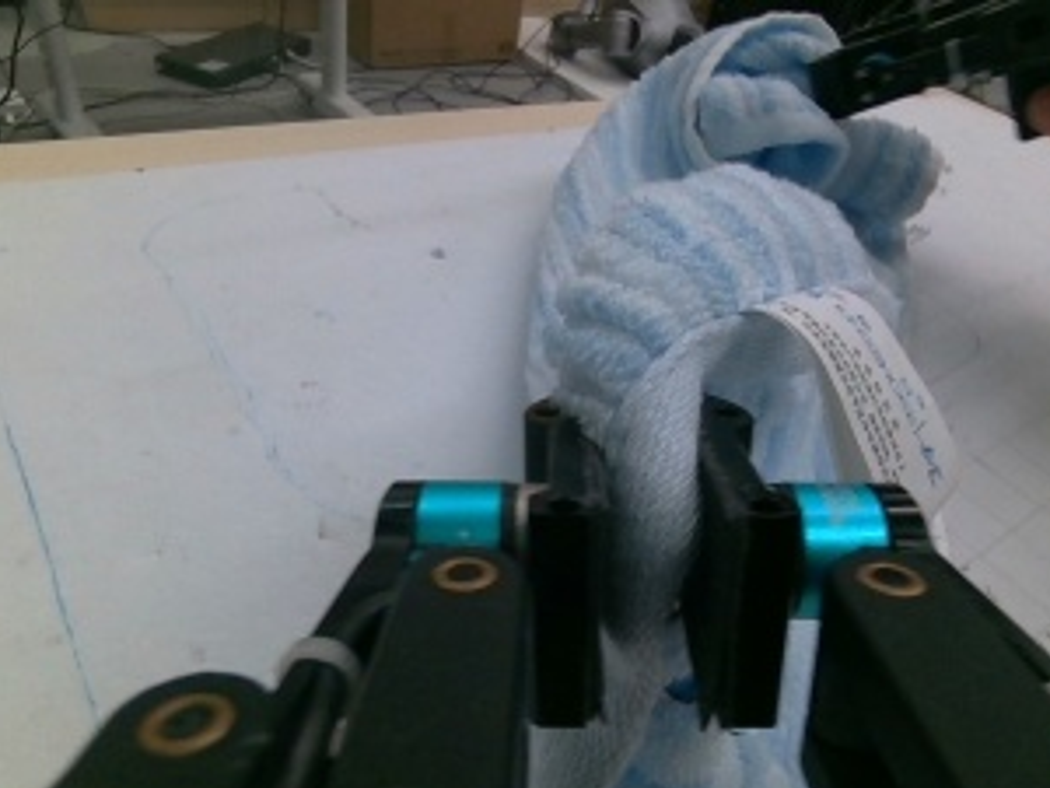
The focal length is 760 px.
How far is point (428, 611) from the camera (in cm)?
6.5
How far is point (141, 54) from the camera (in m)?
2.016
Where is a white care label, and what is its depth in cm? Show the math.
Location: (883, 401)
Endpoints: (806, 291), (943, 498)
Size in pixels = √((943 - 806)² + (498 - 291)²) = 248 px
Real size ≈ 4.2 cm
Distance = focal length · real size / size in pixels = 760 · 4.2 / 248 = 12.9 cm
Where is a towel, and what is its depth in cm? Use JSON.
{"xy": [733, 201], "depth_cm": 15.2}
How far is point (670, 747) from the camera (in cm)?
11.7
